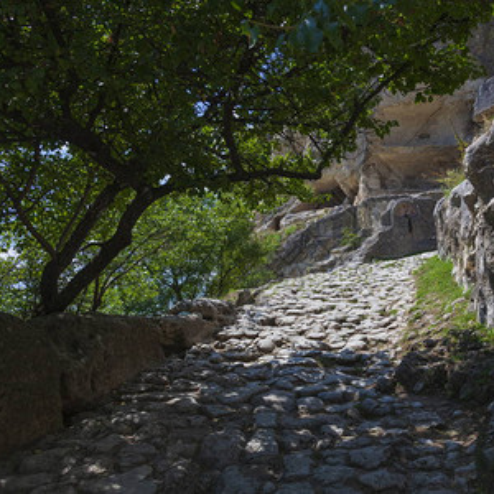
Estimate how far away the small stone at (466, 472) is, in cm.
372.9
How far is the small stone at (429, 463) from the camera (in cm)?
401.6
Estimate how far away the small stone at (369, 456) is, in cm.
418.8
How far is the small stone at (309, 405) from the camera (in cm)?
572.1
